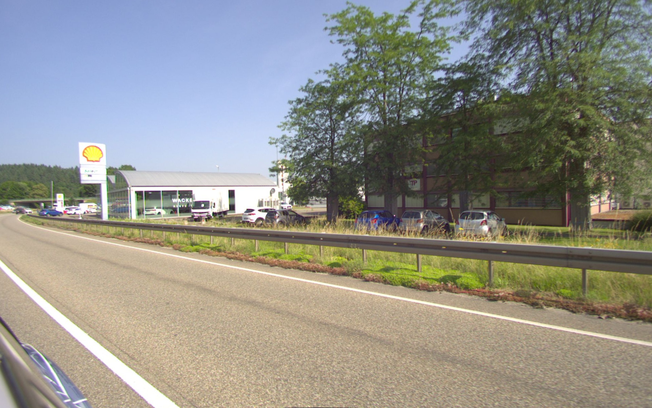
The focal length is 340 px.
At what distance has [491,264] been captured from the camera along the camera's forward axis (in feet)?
19.4

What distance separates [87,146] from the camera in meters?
29.4

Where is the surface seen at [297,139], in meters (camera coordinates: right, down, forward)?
(-2.12, -5.44, 30.20)

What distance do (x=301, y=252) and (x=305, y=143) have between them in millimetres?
25478

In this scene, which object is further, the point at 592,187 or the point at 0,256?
the point at 592,187

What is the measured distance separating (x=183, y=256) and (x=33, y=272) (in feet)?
12.2

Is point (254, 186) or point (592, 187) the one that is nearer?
point (592, 187)

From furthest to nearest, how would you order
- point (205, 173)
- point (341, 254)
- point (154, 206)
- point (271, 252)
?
point (205, 173), point (154, 206), point (271, 252), point (341, 254)

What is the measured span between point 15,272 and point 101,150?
25.7m

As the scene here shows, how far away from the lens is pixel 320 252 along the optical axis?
8542 mm

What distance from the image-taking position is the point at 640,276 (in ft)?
17.0

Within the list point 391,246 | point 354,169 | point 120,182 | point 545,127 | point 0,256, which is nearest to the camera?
point 391,246

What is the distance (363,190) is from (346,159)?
10.7ft

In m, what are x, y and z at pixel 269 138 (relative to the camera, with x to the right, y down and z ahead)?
(-4.26, -5.14, 28.05)

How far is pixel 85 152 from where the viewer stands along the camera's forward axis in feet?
96.1

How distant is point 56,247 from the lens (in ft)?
46.3

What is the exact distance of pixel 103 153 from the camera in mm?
30249

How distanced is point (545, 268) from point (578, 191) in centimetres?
1580

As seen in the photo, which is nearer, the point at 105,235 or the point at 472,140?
the point at 105,235

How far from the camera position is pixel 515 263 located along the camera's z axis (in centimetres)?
592

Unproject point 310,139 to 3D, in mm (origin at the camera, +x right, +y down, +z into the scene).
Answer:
(-1115, -6389, 35421)

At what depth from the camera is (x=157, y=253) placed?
1155cm

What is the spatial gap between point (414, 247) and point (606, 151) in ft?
48.9
